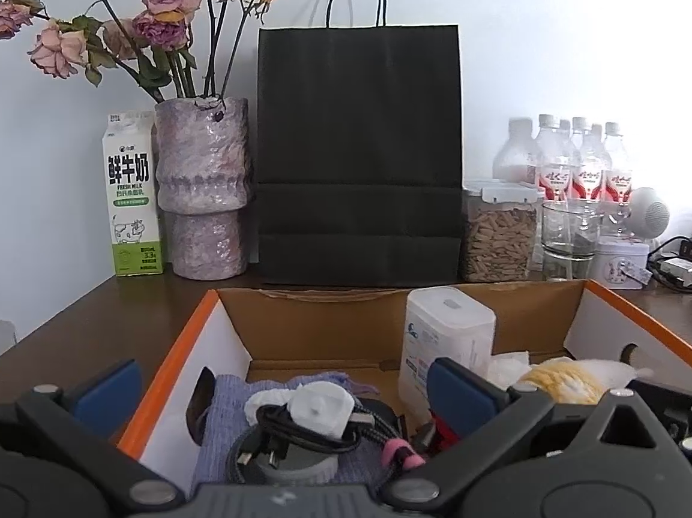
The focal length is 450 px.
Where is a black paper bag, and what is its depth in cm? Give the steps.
Position in the image: (358, 111)
Edges: (257, 159), (461, 154)
Span in pixels = √((461 - 257)² + (159 - 154)²) = 204 px
True span ≈ 25.1 cm
Depth = focal length × true span / span in pixels = 450 × 25.1 / 204 = 55.4 cm
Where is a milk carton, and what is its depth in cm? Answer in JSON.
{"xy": [128, 143], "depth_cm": 58.4}
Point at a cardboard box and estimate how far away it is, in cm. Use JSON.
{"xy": [254, 336], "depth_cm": 36.2}
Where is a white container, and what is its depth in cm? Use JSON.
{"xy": [448, 322], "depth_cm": 25.5}
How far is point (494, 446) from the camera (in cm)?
6.9
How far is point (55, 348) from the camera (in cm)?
40.5
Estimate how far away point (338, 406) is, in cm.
19.8
